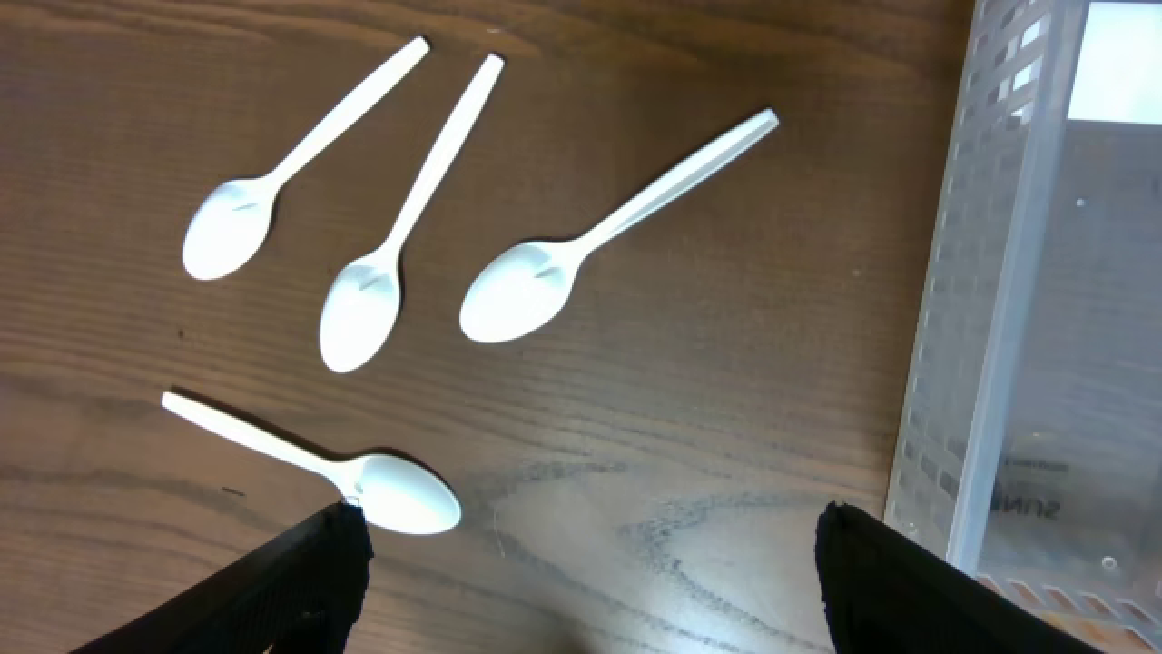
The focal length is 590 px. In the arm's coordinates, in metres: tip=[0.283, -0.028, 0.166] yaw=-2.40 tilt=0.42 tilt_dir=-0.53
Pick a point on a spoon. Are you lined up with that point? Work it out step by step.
Spoon: pixel (227, 229)
Going straight down, the gripper lands at: (635, 378)
Offset right in the image: about -0.204 m
Offset up in the image: about 0.070 m
Image right, in the arm's axes = (cos(yaw), sin(yaw)) = (cos(-2.40), sin(-2.40)) = (-0.737, -0.675)
Image up, in the arm's axes = (-sin(yaw), cos(yaw)) = (0.675, -0.737)
Move = offset right * image right + offset up * image up = -0.204 * (-0.737, -0.675) + 0.070 * (0.675, -0.737) = (0.198, 0.086) m
Goal = tip + move = (0.283, -0.028) + (0.198, 0.086) = (0.481, 0.058) m
Distance to move = sqrt(0.198^2 + 0.086^2) = 0.216 m
Lined up (within 0.02 m)? 0.216 >= 0.02, so no
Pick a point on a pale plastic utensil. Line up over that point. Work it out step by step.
Pale plastic utensil: pixel (360, 309)
Going straight down, the gripper lands at: (635, 378)
Offset right in the image: about -0.133 m
Offset up in the image: about 0.031 m
Image right, in the arm's axes = (cos(yaw), sin(yaw)) = (cos(-2.40), sin(-2.40)) = (-0.737, -0.675)
Image up, in the arm's axes = (-sin(yaw), cos(yaw)) = (0.675, -0.737)
Move = offset right * image right + offset up * image up = -0.133 * (-0.737, -0.675) + 0.031 * (0.675, -0.737) = (0.119, 0.067) m
Goal = tip + move = (0.283, -0.028) + (0.119, 0.067) = (0.402, 0.039) m
Distance to move = sqrt(0.119^2 + 0.067^2) = 0.137 m
Lined up already (within 0.02 m)? 0.137 >= 0.02, so no
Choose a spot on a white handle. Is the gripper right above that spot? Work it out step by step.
White handle: pixel (396, 66)
Going straight down, the gripper lands at: (635, 378)
Offset right in the image: about -0.113 m
Offset up in the image: about 0.145 m
Image right, in the arm's axes = (cos(yaw), sin(yaw)) = (cos(-2.40), sin(-2.40)) = (-0.737, -0.675)
Image up, in the arm's axes = (-sin(yaw), cos(yaw)) = (0.675, -0.737)
Move = offset right * image right + offset up * image up = -0.113 * (-0.737, -0.675) + 0.145 * (0.675, -0.737) = (0.181, -0.031) m
Goal = tip + move = (0.283, -0.028) + (0.181, -0.031) = (0.464, -0.059) m
Distance to move = sqrt(0.181^2 + (-0.031)^2) = 0.184 m
Lined up (within 0.02 m)? 0.184 >= 0.02, so no
